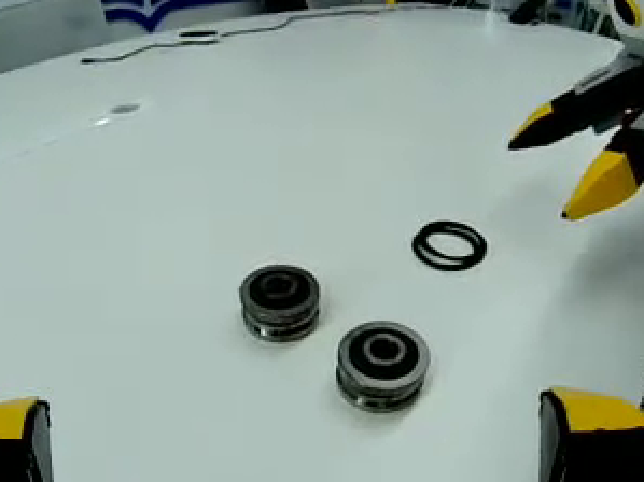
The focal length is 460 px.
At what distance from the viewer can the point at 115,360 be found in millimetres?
214

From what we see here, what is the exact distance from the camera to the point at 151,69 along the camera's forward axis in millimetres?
716

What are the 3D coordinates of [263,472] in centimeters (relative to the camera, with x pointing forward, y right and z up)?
(17.1, -2.2, -9.6)

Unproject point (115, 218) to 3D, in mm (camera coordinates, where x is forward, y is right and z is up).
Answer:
(324, -158, 15)

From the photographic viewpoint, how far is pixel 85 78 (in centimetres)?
70.0

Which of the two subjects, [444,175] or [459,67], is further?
[459,67]

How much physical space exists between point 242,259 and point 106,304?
0.091 m

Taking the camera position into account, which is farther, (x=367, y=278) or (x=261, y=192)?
(x=261, y=192)

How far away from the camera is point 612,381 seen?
0.199 metres

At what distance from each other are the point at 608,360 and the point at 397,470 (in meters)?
0.134

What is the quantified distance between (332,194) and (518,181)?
0.167 m

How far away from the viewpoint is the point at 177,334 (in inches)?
9.17

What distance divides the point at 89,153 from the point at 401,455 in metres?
0.413

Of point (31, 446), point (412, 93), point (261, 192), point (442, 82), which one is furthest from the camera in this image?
point (442, 82)

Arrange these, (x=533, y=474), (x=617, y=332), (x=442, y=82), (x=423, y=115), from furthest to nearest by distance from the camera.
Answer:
(x=442, y=82) → (x=423, y=115) → (x=617, y=332) → (x=533, y=474)

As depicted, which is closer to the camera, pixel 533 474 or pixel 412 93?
pixel 533 474

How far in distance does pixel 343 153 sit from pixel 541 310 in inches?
9.37

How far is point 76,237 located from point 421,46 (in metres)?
0.791

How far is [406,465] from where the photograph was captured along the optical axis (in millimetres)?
174

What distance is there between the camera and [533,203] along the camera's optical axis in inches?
13.61

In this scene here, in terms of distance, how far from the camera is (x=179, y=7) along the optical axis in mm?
2198

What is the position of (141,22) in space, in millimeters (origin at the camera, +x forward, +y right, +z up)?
(2083, -955, 1148)

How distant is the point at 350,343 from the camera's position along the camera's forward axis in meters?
0.206
